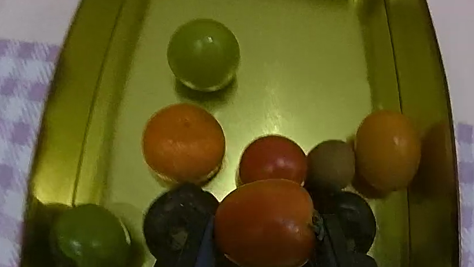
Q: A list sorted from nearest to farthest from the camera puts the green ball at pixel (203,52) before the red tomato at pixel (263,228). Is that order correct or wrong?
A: wrong
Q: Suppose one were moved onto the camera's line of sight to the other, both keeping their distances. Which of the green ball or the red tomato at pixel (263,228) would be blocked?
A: the green ball
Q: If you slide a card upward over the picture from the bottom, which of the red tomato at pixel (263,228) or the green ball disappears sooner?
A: the red tomato
